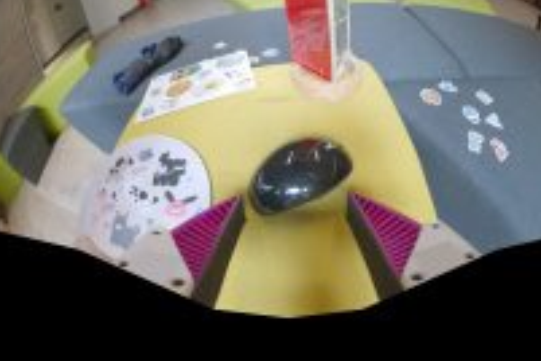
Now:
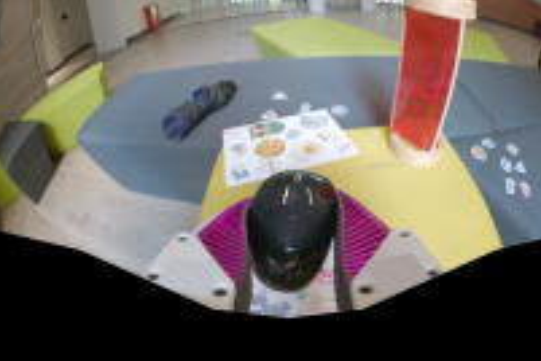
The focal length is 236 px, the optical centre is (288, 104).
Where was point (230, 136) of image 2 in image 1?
[155, 82]
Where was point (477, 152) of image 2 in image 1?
[429, 95]
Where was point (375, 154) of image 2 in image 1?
[274, 88]
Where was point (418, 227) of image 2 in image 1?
hidden
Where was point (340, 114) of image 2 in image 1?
[270, 55]
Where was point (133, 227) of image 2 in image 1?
hidden
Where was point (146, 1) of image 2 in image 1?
out of view
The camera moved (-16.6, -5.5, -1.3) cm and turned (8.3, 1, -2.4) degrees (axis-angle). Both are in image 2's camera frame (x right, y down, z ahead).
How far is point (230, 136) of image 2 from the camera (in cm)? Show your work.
Match in image 1: (155, 82)
Lens distortion: too large to triangulate
Depth ≈ 43.0 cm
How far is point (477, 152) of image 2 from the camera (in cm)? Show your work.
Match in image 1: (429, 95)
Lens distortion: too large to triangulate
Depth ≈ 36.7 cm
